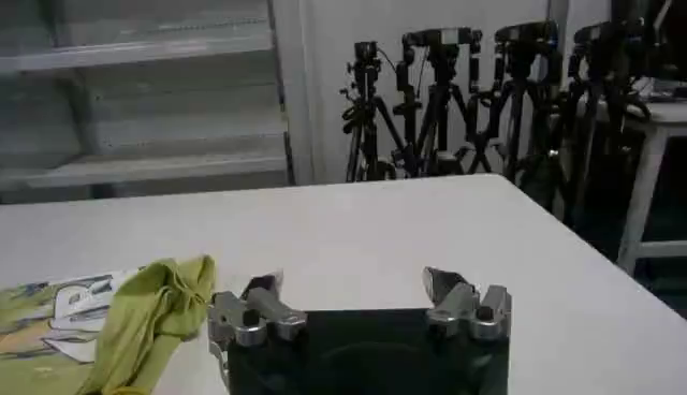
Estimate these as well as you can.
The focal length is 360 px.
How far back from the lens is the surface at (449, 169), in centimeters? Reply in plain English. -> The camera is 130.5 centimetres from the surface at (449, 169).
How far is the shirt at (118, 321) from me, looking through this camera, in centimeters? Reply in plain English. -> It's 32.6 centimetres away.
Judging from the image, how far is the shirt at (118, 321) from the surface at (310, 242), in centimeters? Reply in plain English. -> Looks like 23.5 centimetres.
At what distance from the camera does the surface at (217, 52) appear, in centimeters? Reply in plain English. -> Around 106.0 centimetres.
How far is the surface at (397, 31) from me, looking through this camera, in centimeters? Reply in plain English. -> The surface at (397, 31) sits about 154.0 centimetres away.
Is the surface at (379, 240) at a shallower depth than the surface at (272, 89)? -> yes
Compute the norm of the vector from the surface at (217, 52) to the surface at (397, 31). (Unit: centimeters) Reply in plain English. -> About 83.0 centimetres apart.
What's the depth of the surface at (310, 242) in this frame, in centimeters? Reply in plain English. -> Its depth is about 48.6 centimetres.
